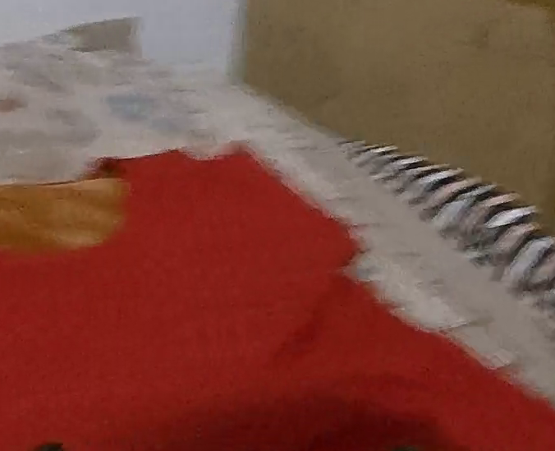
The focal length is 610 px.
**Question:** Is the point at <87, 278> out past 15 centimetres from the camera?
**Answer:** yes

**Question:** Is the point at <141, 29> out past 230 centimetres from the camera?
**Answer:** no

**Question:** Is the point at <302, 144> out past 30 centimetres from the camera?
**Answer:** yes

**Question:** Is the point at <319, 338> out past 20 centimetres from the camera?
**Answer:** yes

**Question:** Is the point at <533, 311> out past 30 centimetres from the camera?
**Answer:** yes

**Question:** Is the point at <234, 54> out past 90 centimetres from the camera?
**Answer:** yes

**Question:** Is the point at <276, 337> less than 60 centimetres away from where the picture was taken?
**Answer:** yes

